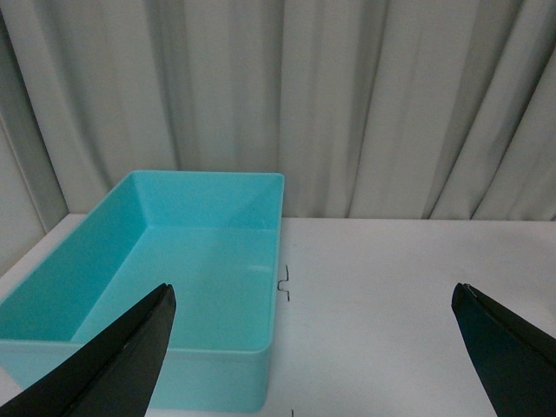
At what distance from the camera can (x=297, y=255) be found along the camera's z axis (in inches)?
20.75

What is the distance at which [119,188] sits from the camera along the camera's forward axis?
0.501 m

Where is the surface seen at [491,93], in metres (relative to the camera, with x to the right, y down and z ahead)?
(0.300, -0.169, 0.482)

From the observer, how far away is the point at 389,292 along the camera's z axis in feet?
1.531

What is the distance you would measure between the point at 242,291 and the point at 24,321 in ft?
0.773

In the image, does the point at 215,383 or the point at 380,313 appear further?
the point at 380,313

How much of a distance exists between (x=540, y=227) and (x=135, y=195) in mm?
696

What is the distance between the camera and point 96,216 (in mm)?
446

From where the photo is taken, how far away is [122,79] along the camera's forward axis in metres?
0.488

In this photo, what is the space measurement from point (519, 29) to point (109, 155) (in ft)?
2.024

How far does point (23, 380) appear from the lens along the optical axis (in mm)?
296

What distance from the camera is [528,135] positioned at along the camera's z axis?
0.515 m

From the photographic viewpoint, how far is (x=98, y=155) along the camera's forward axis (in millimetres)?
571

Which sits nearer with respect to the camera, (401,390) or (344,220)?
(401,390)

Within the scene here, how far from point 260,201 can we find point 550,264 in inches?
17.90

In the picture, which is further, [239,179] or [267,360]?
[239,179]

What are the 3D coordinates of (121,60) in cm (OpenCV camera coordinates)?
(-21.5, -21.0, 47.2)
